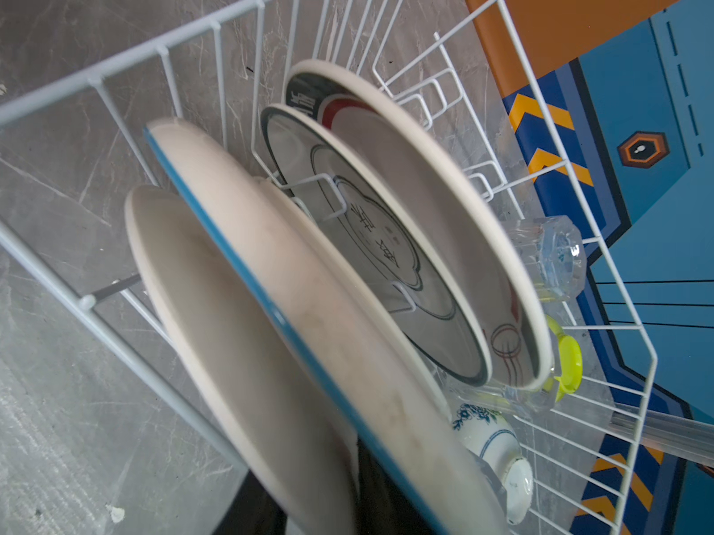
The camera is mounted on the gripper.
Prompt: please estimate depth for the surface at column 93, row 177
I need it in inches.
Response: Around 6.9 in.

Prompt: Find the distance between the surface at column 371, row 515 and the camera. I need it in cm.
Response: The depth is 6.5 cm.

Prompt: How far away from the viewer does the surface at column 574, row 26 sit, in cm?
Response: It's 40.3 cm away.

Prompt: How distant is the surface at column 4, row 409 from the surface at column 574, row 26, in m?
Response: roughly 0.639 m

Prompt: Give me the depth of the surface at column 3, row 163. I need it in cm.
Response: Around 14.9 cm.

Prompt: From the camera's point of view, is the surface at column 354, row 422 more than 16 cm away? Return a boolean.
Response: False

